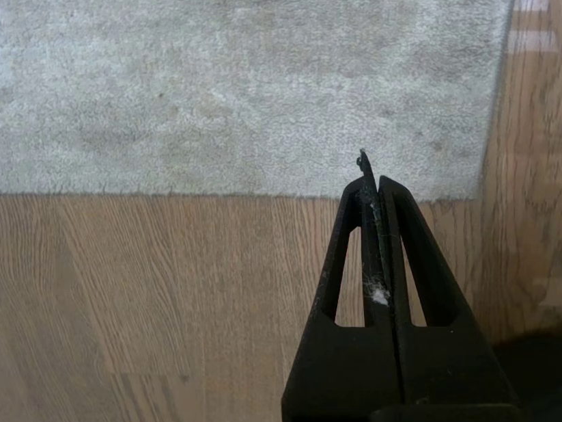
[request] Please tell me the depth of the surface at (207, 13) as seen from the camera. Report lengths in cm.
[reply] 43.2
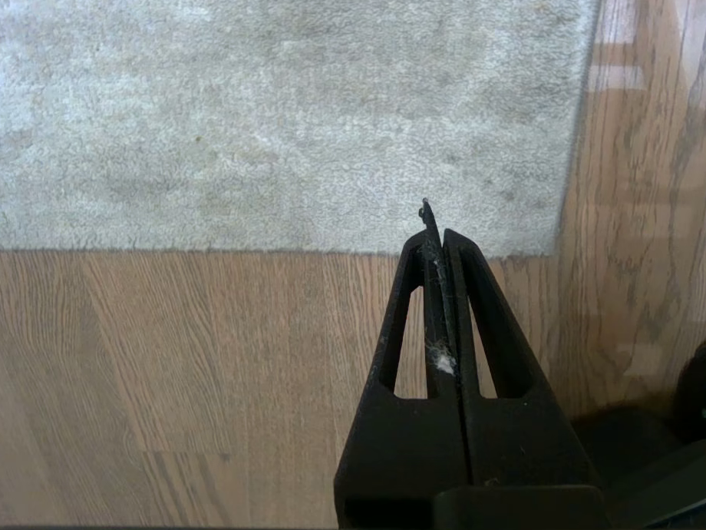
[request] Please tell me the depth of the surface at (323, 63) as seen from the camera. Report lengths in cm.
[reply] 42.7
